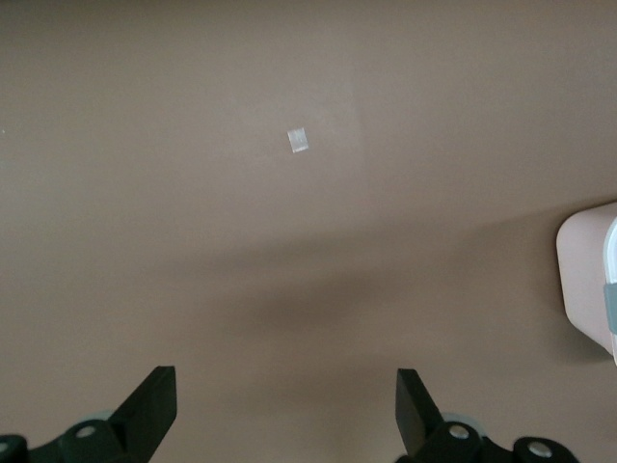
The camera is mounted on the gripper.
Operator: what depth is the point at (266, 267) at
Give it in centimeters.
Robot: The depth is 57.0 centimeters.
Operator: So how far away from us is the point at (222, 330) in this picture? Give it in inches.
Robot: Its depth is about 23.1 inches.
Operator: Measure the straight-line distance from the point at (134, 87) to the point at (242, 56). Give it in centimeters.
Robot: About 15.8 centimeters.
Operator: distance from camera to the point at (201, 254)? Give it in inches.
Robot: Looks like 22.3 inches.
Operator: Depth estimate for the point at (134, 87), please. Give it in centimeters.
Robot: About 52.1 centimeters from the camera.
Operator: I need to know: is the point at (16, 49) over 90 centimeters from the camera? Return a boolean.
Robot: false
